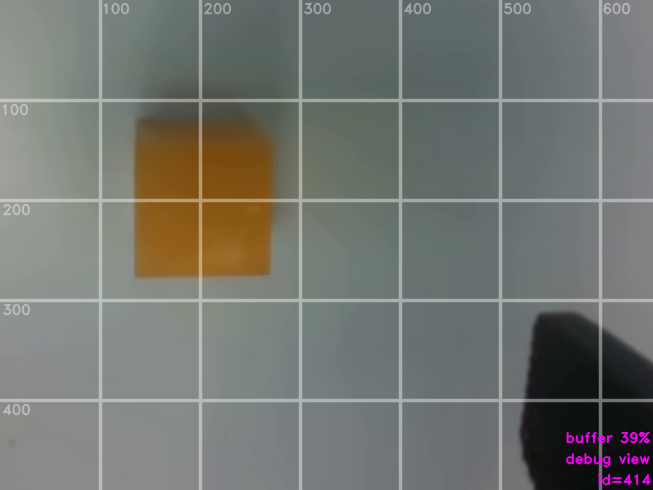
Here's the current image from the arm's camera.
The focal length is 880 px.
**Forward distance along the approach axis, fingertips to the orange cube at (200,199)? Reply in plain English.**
12.5 centimetres ahead.

